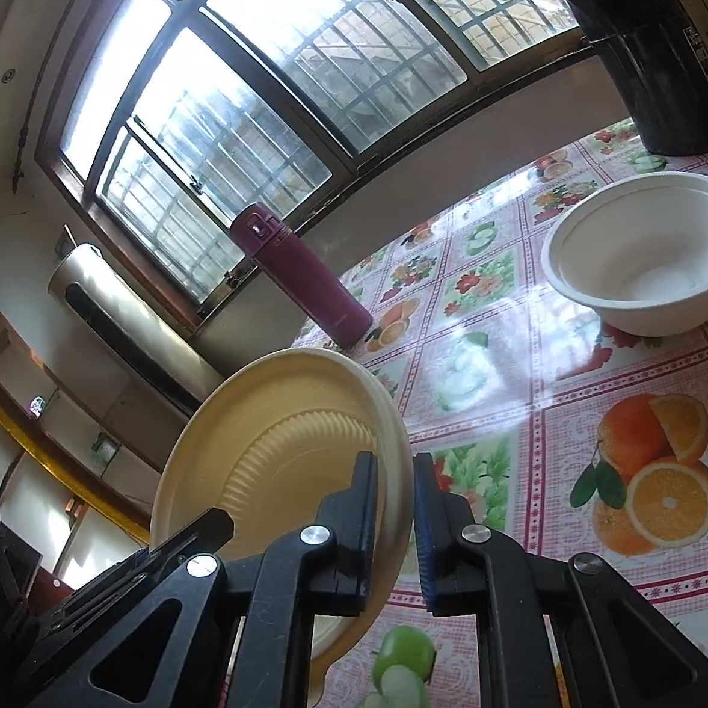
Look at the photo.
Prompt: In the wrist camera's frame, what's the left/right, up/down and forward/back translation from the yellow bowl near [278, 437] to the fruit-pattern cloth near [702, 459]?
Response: right: 20.7 centimetres, then down: 0.6 centimetres, then back: 6.6 centimetres

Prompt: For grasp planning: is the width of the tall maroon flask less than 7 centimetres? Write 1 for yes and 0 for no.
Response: 1

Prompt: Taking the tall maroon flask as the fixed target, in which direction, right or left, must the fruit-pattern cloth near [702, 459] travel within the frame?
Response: left

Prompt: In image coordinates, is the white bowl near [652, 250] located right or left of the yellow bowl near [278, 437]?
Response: right

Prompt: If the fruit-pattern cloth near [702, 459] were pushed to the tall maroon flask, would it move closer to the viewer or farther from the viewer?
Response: farther

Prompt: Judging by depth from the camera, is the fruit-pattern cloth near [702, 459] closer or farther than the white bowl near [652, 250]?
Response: closer

